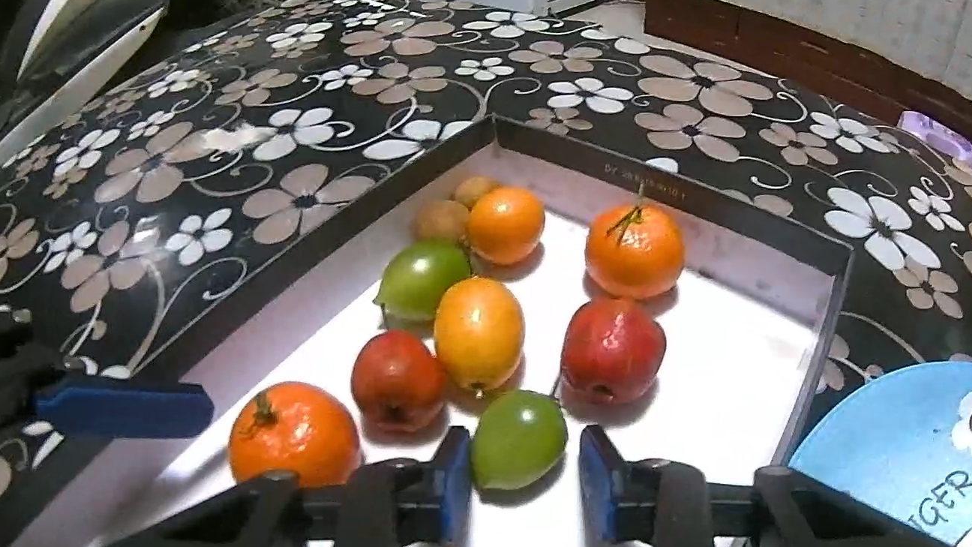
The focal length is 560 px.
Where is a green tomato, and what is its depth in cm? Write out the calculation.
Location: (520, 439)
Edges: (515, 489), (522, 390)
Span in pixels = sqrt((522 - 515)^2 + (489 - 390)^2) = 99 px
Physical span: about 2.7 cm
Depth = focal length * physical span / span in pixels = 560 * 2.7 / 99 = 15.3 cm
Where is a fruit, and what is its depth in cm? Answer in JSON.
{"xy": [290, 429], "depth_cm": 14.3}
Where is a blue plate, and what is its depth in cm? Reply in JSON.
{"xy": [970, 452], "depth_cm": 15.5}
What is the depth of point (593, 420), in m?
0.185
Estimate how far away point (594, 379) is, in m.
0.173
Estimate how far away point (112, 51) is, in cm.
74.0
